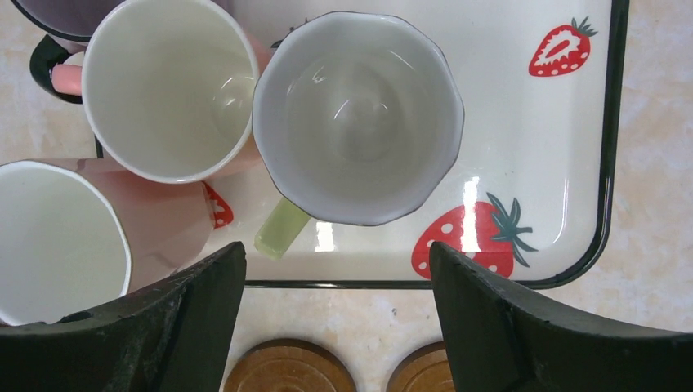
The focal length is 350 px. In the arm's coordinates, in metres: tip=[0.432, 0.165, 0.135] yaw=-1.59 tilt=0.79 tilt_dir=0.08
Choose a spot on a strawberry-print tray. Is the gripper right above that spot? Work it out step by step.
Strawberry-print tray: at (518, 206)
Spot straight below the gripper: (355, 213)
Error right in the image ≈ 0.116 m
Error up in the image ≈ 0.007 m
Image right, in the arm's axes = (cos(yaw), sin(yaw)) = (cos(-1.59), sin(-1.59)) = (-0.019, -1.000)
Image up, in the arm's axes = (-sin(yaw), cos(yaw)) = (1.000, -0.019)
Move = error right · image right + error up · image up = 0.116 · (-0.019, -1.000) + 0.007 · (1.000, -0.019) = (0.005, -0.116) m
New position = tip + move = (0.432, 0.165) + (0.005, -0.116) = (0.437, 0.049) m
Distance to move = √(0.005² + (-0.116)²) = 0.116 m
Lined up (within 0.02 m)? 0.116 ≥ 0.02, so no
